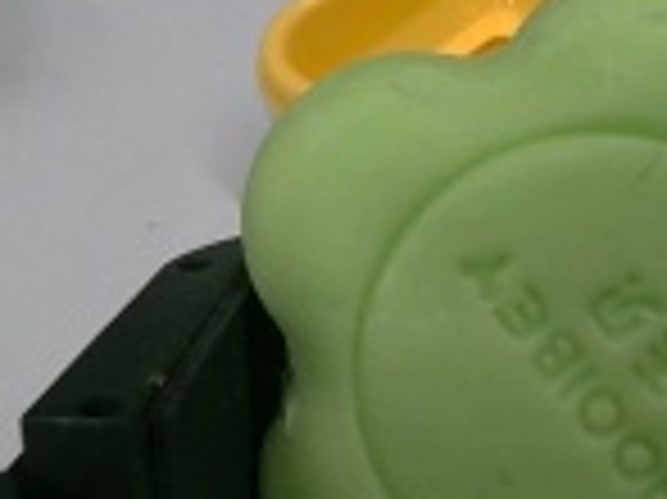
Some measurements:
From where this photo was taken, how far away is the green flower-shaped soap @ 610,324?
71 millimetres
closer one? the spot at pixel 29,197 / the spot at pixel 333,215
The spot at pixel 333,215
From where this photo was taken, how far away is the spot at pixel 596,446?
72 millimetres
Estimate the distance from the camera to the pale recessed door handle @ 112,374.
I don't see the pale recessed door handle anywhere in the frame.
